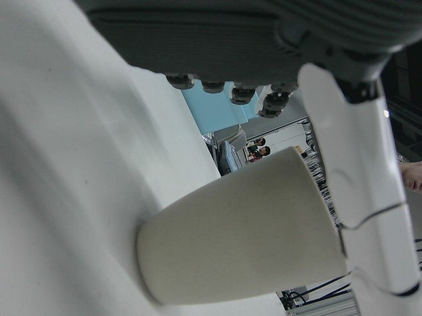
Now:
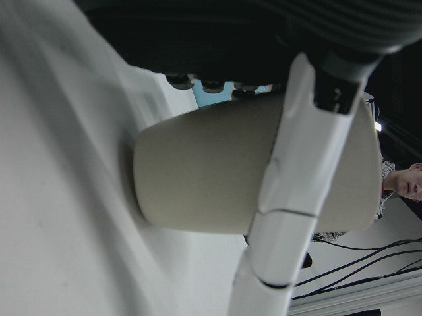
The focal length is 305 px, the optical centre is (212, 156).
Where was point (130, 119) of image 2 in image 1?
[143, 207]
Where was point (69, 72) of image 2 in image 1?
[93, 202]
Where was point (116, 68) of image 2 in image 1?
[127, 163]
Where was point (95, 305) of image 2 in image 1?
out of view
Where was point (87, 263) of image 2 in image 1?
out of view
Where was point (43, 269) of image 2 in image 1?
out of view
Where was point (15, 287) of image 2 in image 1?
out of view
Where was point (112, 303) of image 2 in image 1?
out of view
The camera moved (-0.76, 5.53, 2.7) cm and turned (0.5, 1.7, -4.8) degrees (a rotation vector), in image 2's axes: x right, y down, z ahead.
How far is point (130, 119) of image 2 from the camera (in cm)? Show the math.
In image 1: (143, 207)
Lens distortion: small
Without the rotation = (143, 207) rotated by (-0.5, -1.7, 4.8) degrees = (129, 204)
Disparity in y = 204 - 119 = 85 px
Pixels from centre = 204 - 156 = 48 px
Depth = (focal length × move down - pixels from centre × move ahead) / disparity = (305 × 5.53 - 48 × 2.7) / 85 = (1686.65 - 129.6) / 85 = 1557.05 / 85 = 18.3 cm
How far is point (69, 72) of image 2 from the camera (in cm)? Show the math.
In image 1: (93, 202)
Lens distortion: small
Without the rotation = (93, 202) rotated by (-0.5, -1.7, 4.8) degrees = (79, 195)
Disparity in y = 195 - 72 = 123 px
Pixels from centre = 195 - 156 = 39 px
Depth = (focal length × move down - pixels from centre × move ahead) / disparity = (305 × 5.53 - 39 × 2.7) / 123 = (1686.65 - 105.3) / 123 = 1581.35 / 123 = 12.9 cm
